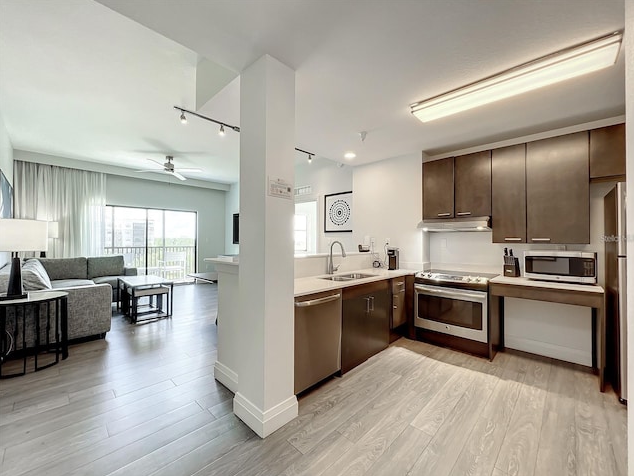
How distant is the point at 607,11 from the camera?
148cm

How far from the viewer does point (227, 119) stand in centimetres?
278

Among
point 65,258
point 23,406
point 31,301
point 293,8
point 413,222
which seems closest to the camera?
point 293,8

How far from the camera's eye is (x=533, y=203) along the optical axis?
2.94m

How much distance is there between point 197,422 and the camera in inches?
74.9

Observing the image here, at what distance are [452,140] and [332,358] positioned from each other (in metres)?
2.94

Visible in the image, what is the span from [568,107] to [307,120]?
2.47 meters

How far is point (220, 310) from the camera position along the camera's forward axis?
2511mm

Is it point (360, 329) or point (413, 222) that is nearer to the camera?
point (360, 329)

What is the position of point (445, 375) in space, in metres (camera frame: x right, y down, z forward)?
(1.23, 1.32, 2.59)

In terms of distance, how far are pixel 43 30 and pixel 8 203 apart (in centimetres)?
355

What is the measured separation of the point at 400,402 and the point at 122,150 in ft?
19.8

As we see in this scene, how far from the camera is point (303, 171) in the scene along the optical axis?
18.6 feet

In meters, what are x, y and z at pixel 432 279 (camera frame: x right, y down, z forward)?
(1.40, 0.50, 3.27)

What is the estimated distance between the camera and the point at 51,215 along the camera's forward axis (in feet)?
18.3

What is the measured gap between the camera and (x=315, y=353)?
2.27 metres

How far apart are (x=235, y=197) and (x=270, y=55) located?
657 centimetres

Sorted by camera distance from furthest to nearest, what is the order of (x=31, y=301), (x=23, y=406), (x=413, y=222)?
(x=413, y=222) → (x=31, y=301) → (x=23, y=406)

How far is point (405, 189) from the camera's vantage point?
3922mm

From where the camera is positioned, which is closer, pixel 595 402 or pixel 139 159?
pixel 595 402

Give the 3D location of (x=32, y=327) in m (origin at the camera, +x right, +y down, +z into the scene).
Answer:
(-3.00, 0.95, 2.86)

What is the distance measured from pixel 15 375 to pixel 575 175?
5.68 meters
